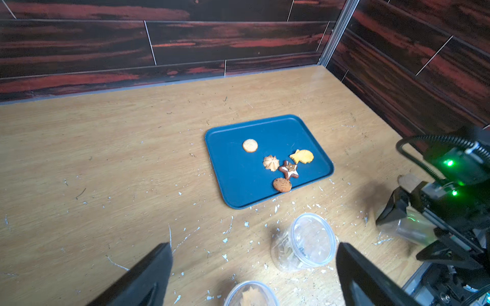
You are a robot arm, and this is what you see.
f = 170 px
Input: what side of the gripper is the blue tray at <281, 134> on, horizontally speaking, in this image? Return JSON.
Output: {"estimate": "right"}
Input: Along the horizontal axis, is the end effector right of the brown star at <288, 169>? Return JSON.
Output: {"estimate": false}
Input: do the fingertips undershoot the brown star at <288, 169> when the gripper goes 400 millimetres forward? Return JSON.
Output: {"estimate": false}
